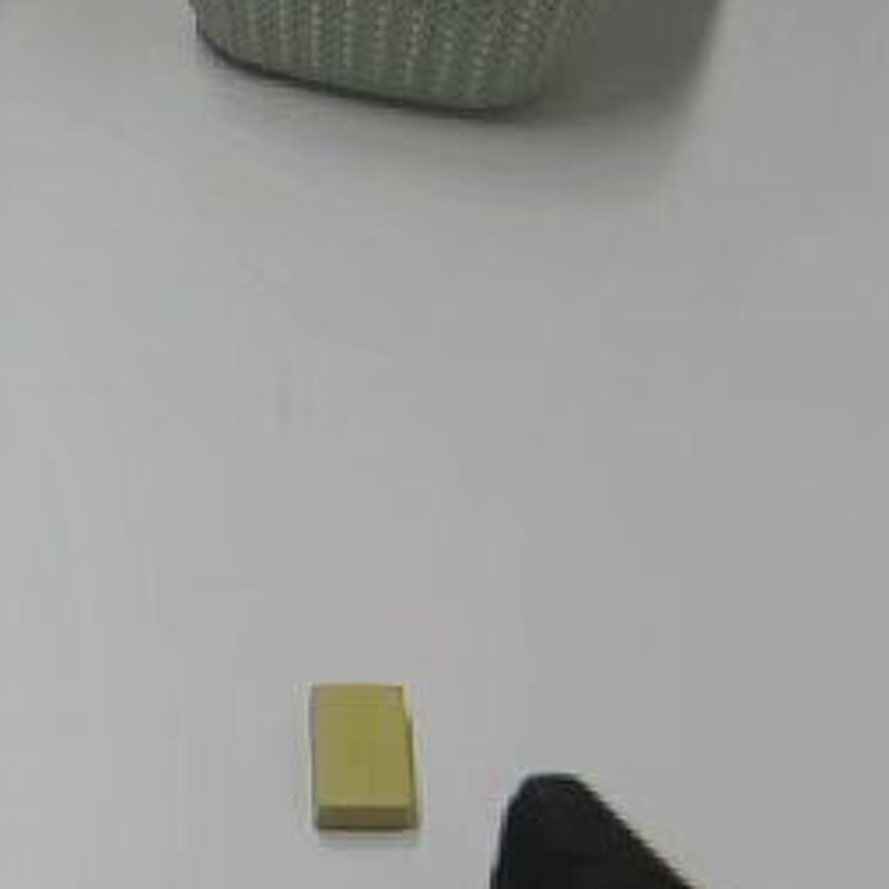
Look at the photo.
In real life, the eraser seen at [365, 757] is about 3 cm long.
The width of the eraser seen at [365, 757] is 2 cm.
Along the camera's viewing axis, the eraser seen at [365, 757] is 38 cm out.
